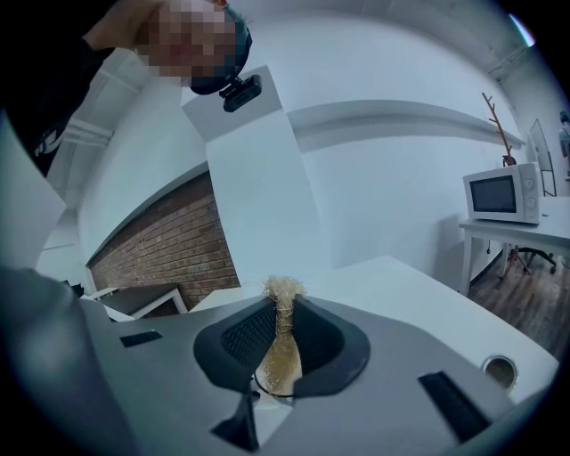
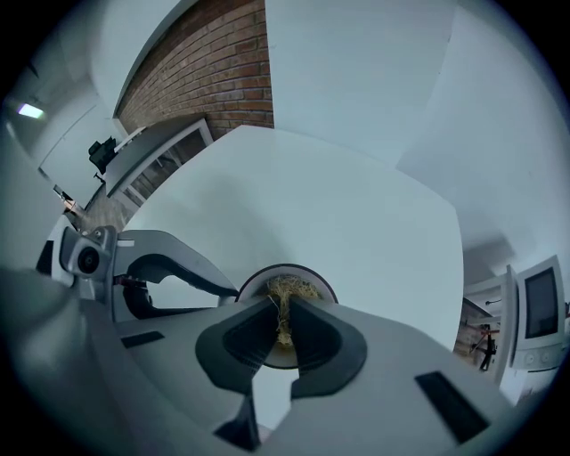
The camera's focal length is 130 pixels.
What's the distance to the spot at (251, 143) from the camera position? 36.5 centimeters.
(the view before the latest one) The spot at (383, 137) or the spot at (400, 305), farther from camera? The spot at (383, 137).
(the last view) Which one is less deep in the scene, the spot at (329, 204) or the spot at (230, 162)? The spot at (329, 204).
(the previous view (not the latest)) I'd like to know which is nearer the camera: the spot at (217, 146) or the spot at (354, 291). The spot at (354, 291).
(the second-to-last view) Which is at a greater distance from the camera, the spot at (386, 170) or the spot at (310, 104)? The spot at (386, 170).
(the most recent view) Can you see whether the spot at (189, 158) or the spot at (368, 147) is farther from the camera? The spot at (189, 158).
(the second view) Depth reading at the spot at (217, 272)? 10.8 centimeters.
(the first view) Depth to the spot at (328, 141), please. 62.3 centimeters.
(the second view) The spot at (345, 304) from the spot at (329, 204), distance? 17.7 centimeters.
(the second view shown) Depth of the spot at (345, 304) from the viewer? 17.2 centimeters.
